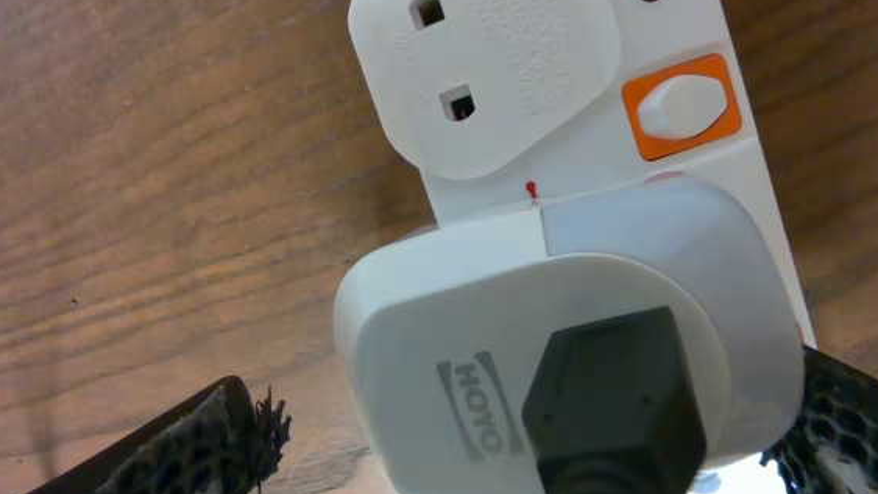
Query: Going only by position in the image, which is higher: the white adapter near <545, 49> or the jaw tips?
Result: In the image, the white adapter near <545, 49> appears higher than the jaw tips.
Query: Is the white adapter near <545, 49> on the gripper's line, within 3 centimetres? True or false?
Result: false
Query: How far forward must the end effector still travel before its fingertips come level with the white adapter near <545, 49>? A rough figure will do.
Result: Approx. 1 inch.
